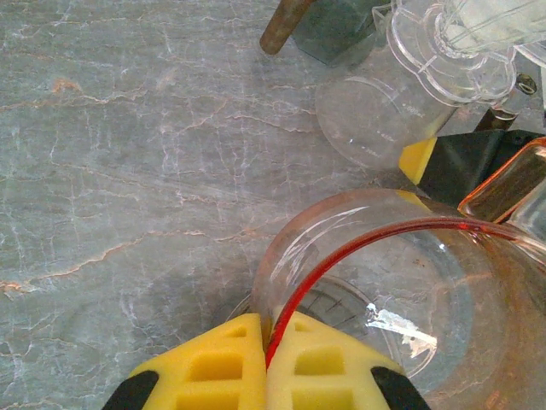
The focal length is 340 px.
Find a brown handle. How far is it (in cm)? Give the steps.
Position in the image: (287, 19)
Endpoints: (273, 15), (294, 29)
Size in pixels = √((294 - 273)² + (29 - 15)²) = 25 px
Actual size ≈ 1.9 cm
Distance = focal length × actual size / size in pixels = 340 × 1.9 / 25 = 25.8 cm
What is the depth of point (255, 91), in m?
0.30
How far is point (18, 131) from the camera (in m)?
0.24
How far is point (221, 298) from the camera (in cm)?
24.7
